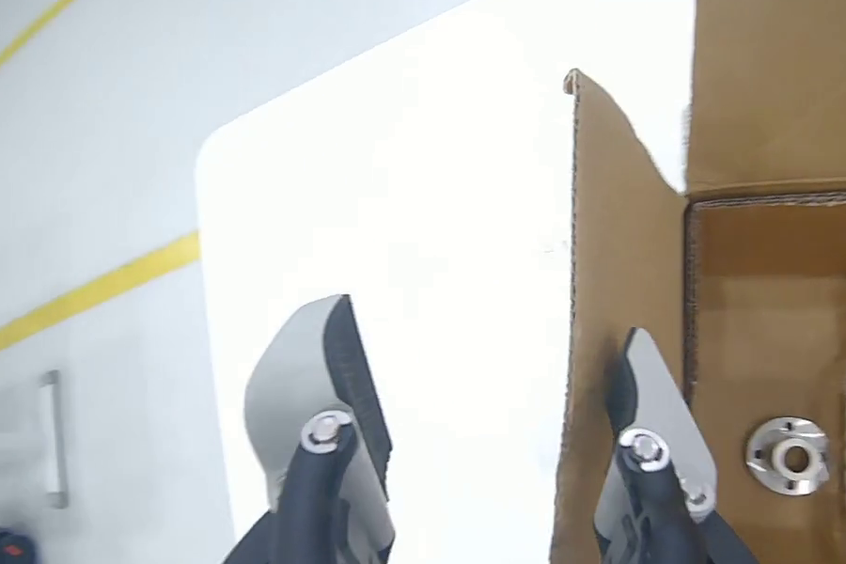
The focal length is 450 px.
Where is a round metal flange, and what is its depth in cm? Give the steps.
Position in the image: (787, 459)
Edges: (744, 456), (828, 456)
Size in the image = 828 − 744 = 84 px
Real size ≈ 5.4 cm
Depth = focal length × real size / size in the image = 450 × 5.4 / 84 = 28.9 cm
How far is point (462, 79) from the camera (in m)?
0.436
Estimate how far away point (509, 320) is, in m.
0.393
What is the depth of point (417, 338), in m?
0.421
